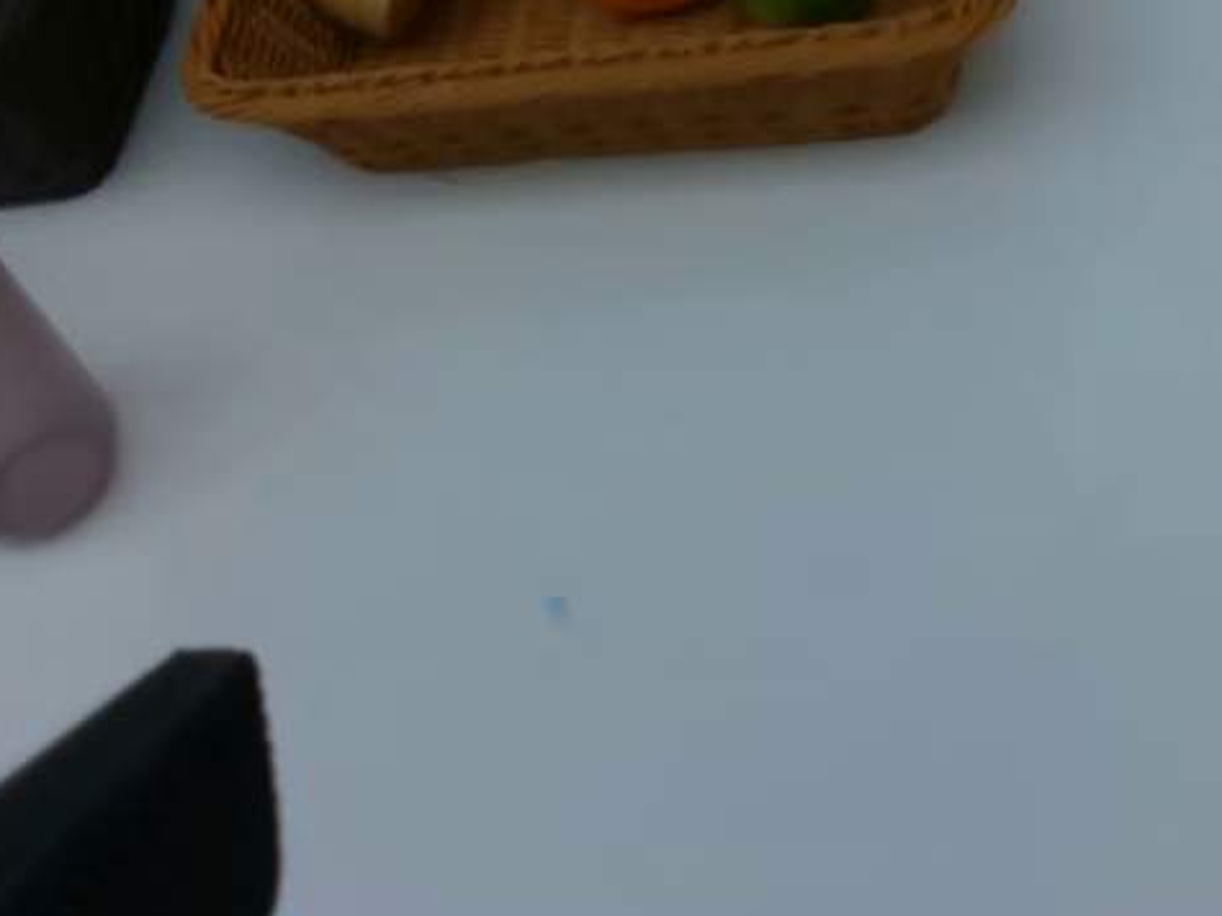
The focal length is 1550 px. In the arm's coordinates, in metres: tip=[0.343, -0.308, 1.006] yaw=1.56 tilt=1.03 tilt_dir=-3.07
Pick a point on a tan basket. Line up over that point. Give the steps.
Tan basket: pixel (613, 104)
Going straight down, the gripper lands: below the image
Gap right in the image ~ -0.095 m
Gap up in the image ~ 0.340 m
Image right, in the arm's axes = (cos(yaw), sin(yaw)) = (cos(1.56), sin(1.56)) = (0.011, 1.000)
Image up, in the arm's axes = (-sin(yaw), cos(yaw)) = (-1.000, 0.011)
Move = gap right * image right + gap up * image up = -0.095 * (0.011, 1.000) + 0.340 * (-1.000, 0.011) = (-0.341, -0.091) m
Goal = tip + move = (0.343, -0.308) + (-0.341, -0.091) = (0.002, -0.399) m
Distance to move = sqrt((-0.341)**2 + (-0.091)**2) = 0.353 m
Lined up to begin with (within 0.02 m)? 0.353 >= 0.02, so no
